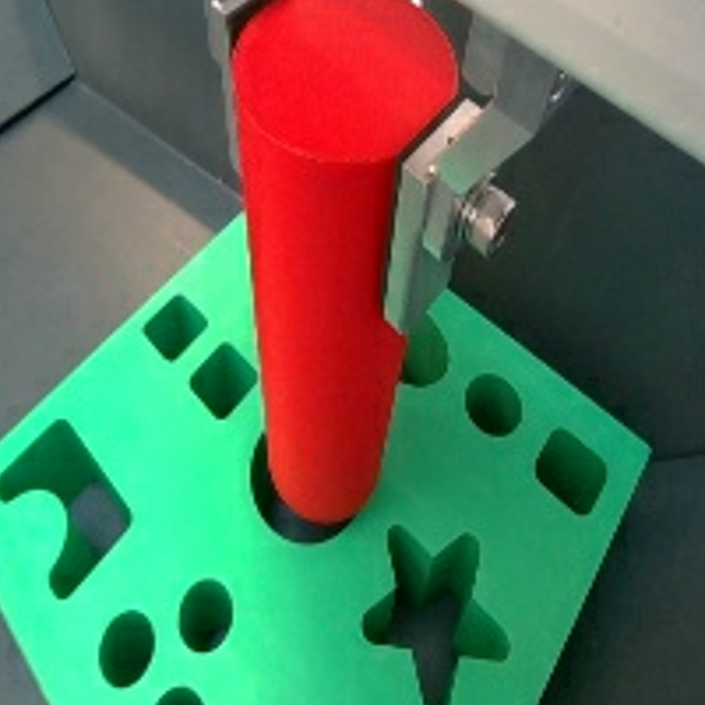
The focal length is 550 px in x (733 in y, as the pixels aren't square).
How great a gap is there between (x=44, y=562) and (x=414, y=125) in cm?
21.0

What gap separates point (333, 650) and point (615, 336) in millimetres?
184

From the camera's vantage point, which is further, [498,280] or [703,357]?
[498,280]

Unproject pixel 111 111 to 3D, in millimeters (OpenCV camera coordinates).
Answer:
(-210, -157, 454)

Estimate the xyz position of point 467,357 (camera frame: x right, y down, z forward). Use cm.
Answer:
(5.7, 0.2, 28.4)

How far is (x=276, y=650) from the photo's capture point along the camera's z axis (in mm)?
216

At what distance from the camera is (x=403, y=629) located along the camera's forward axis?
26.7 centimetres

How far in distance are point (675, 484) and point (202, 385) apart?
23.9 centimetres

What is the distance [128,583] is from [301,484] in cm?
8.4

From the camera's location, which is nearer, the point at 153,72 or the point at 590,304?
the point at 590,304

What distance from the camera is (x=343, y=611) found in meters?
0.224

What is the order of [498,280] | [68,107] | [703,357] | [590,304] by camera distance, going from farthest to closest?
[68,107] → [498,280] → [590,304] → [703,357]

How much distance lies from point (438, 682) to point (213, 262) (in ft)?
0.651

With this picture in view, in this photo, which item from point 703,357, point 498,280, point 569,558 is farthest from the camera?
point 498,280

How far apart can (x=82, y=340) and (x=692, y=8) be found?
13.86 inches

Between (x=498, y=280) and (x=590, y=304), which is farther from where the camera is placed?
(x=498, y=280)

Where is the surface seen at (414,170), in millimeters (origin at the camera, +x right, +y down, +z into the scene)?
(12, -27, 110)

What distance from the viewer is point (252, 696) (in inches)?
8.21

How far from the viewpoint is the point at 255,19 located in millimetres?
127

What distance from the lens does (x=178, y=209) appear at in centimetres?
39.9

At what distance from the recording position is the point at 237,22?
5.08 inches

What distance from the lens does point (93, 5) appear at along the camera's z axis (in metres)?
0.422

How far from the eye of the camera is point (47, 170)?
0.417 m
